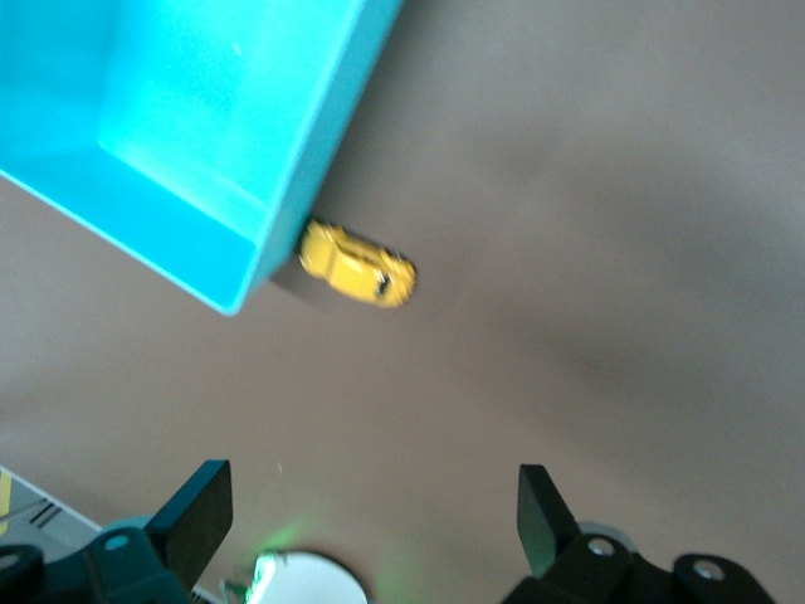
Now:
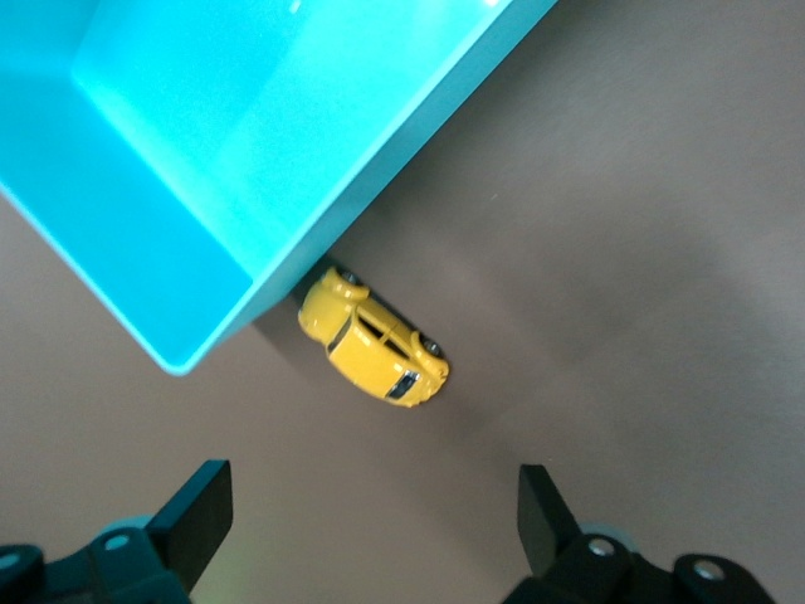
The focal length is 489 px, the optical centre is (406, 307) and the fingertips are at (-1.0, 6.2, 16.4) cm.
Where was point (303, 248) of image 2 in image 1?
[286, 213]
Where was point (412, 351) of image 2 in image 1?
[382, 260]
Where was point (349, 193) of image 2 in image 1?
[303, 167]
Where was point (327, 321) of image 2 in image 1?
[320, 259]
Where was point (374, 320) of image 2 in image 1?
[350, 246]
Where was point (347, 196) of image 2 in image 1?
[304, 170]
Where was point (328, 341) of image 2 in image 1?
[325, 273]
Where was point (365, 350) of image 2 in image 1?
[350, 270]
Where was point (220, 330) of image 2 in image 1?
[248, 274]
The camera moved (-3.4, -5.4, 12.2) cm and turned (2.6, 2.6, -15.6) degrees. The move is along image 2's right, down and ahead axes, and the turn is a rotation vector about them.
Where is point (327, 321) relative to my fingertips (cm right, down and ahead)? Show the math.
Same point in image 1: (320, 259)
Lens distortion: small
Corrected for the turn = (320, 259) rotated by (-2.6, -2.6, 15.6) degrees = (311, 256)
Parallax in y = 256 − 321 = -65 px
Pixels from centre = 256 − 307 = -51 px
Depth = (focal length × move down − pixels from centre × move ahead) / parallax = (489 × (-5.4) − (-51) × 12.2) / (-65) = (-2640.6 − (-622.2)) / (-65) = -2018.4 / (-65) = 31.1 cm
Right of the camera = (x − centre x) × depth / focal length = (327 − 406) × 31.1 / 489 = -5.0 cm
Down from the camera = (y − centre y) × depth / focal length = (321 − 307) × 31.1 / 489 = 0.9 cm
Offset = (right, down, depth) − fingertips = (-5.0, 0.9, 31.1) − (-1.0, 6.2, 16.4) = (-4.0, -5.3, 14.7) cm
Is that point where the fingertips would close? no
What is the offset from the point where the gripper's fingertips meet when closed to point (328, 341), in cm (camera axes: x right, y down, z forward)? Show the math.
Same point in image 1: (325, 273)
Lens distortion: small
Corrected for the turn = (325, 273) rotated by (-2.6, -2.6, 15.6) degrees = (312, 271)
Parallax in y = 271 − 341 = -70 px
Pixels from centre = 271 − 307 = -36 px
Depth = (focal length × move down − pixels from centre × move ahead) / parallax = (489 × (-5.4) − (-36) × 12.2) / (-70) = (-2640.6 − (-439.2)) / (-70) = -2201.4 / (-70) = 31.4 cm
Right of the camera = (x − centre x) × depth / focal length = (328 − 406) × 31.4 / 489 = -5.0 cm
Down from the camera = (y − centre y) × depth / focal length = (341 − 307) × 31.4 / 489 = 2.2 cm
Offset = (right, down, depth) − fingertips = (-5.0, 2.2, 31.4) − (-1.0, 6.2, 16.4) = (-4.0, -4.0, 15.0) cm
Is that point where the fingertips would close? no
